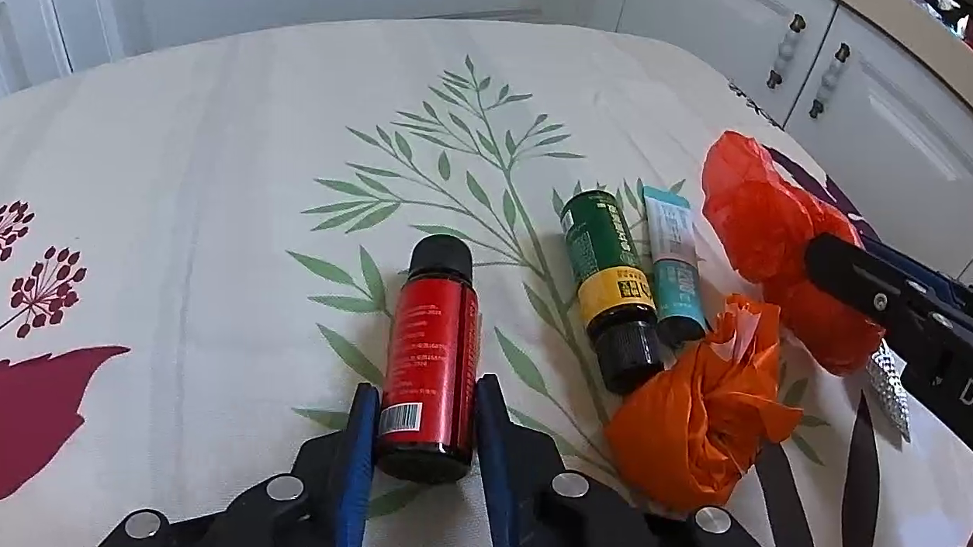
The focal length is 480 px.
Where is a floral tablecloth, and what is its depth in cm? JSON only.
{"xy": [185, 223], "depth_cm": 16.7}
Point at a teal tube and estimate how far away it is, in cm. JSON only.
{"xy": [675, 263], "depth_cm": 15.6}
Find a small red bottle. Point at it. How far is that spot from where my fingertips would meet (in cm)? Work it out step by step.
Where the fingertips would meet: at (425, 403), depth ≈ 13.1 cm
Small red bottle: at (431, 347), depth ≈ 11.4 cm
Forward = object depth − fingertip depth = 11.4 − 13.1 = -1.7 cm
Right of the fingertips ≈ 0.2 cm
Down from the fingertips ≈ -1.8 cm
Distance = √(forward² + right² + down²) = √((-1.7)² + 0.2² + (-1.8)²) = 2.5 cm
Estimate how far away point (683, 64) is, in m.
0.32
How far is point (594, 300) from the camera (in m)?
0.14
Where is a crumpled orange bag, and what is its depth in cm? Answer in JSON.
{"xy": [706, 418], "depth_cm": 9.5}
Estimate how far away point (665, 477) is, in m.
0.10
